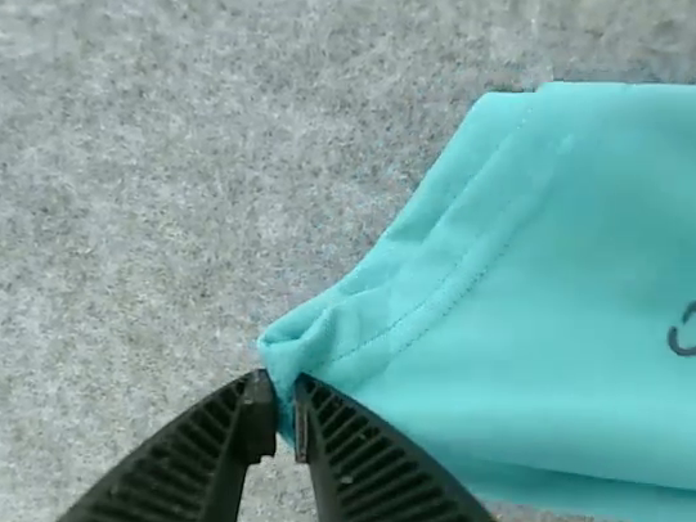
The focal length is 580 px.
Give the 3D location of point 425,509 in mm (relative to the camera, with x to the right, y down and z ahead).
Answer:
(11, 36, 86)

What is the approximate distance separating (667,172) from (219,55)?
0.11 metres

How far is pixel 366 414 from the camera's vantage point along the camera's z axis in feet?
0.37

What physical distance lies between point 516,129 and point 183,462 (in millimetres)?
102

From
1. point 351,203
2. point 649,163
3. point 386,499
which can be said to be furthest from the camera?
point 351,203

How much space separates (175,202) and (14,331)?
2.61 inches

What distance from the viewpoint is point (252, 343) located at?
170 mm

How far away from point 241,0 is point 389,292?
0.08m

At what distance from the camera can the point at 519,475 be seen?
0.497 feet

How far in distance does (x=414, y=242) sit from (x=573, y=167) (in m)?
0.04

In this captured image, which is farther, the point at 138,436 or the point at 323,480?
the point at 138,436

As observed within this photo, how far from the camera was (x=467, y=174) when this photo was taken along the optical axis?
0.473 ft

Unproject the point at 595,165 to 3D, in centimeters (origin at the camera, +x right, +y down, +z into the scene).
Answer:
(5.6, -2.2, 13.9)

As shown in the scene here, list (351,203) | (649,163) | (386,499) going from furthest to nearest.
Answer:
(351,203)
(649,163)
(386,499)

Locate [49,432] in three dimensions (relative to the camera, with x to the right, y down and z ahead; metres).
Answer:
(-0.094, 0.054, 0.180)

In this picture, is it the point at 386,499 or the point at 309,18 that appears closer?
the point at 386,499

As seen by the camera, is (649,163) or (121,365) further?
(121,365)

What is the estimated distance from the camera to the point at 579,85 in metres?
0.14

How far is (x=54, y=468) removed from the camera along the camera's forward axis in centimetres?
18.2

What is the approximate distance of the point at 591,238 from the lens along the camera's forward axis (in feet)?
0.47

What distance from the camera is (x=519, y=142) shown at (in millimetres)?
139

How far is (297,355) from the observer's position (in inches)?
5.62

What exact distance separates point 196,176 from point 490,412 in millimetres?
99
